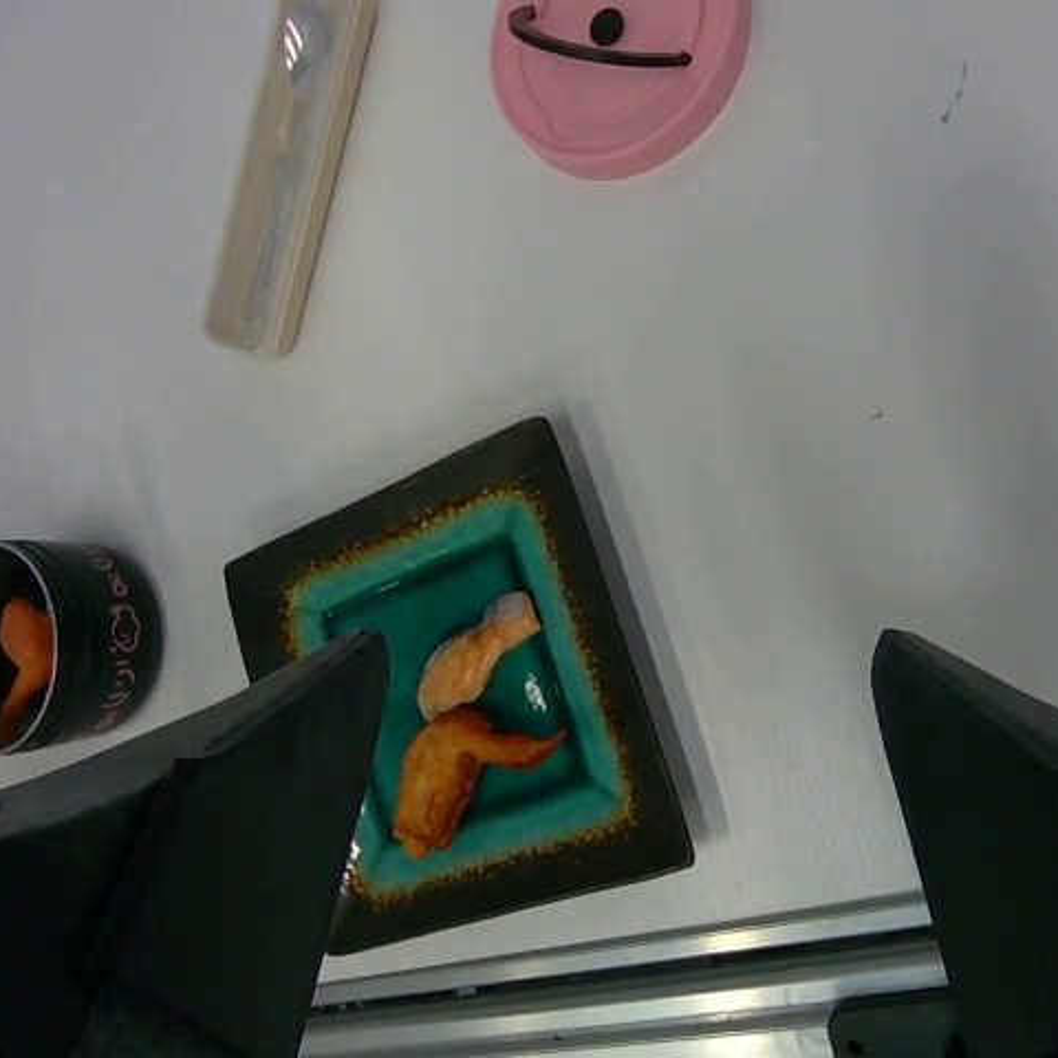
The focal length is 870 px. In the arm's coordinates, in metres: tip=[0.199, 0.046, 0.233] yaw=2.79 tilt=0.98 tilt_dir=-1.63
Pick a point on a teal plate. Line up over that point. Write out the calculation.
Teal plate: at (583, 552)
Spot straight below the gripper: (852, 610)
Gap right in the image ≈ -0.114 m
Gap up in the image ≈ 0.025 m
Image right, in the arm's axes = (cos(yaw), sin(yaw)) = (cos(2.79), sin(2.79)) = (-0.939, 0.344)
Image up, in the arm's axes = (-sin(yaw), cos(yaw)) = (-0.344, -0.939)
Move = gap right × image right + gap up × image up = -0.114 × (-0.939, 0.344) + 0.025 × (-0.344, -0.939) = (0.098, -0.063) m
New position = tip + move = (0.199, 0.046) + (0.098, -0.063) = (0.297, -0.017) m
Distance to move = √(0.098² + (-0.063)²) = 0.117 m
Lined up already (within 0.02 m)? 0.117 ≥ 0.02, so no
